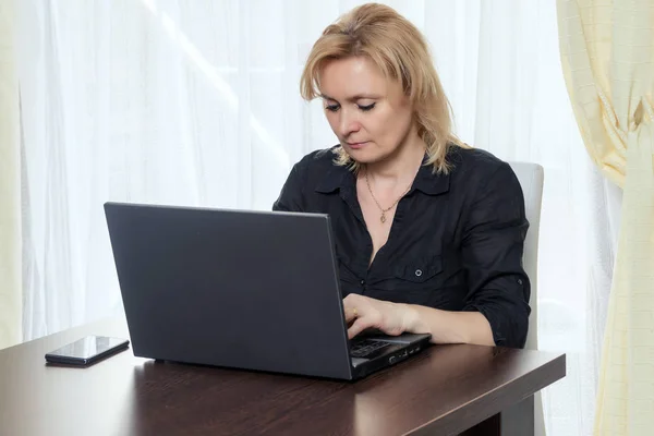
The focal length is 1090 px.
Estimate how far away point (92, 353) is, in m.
1.797
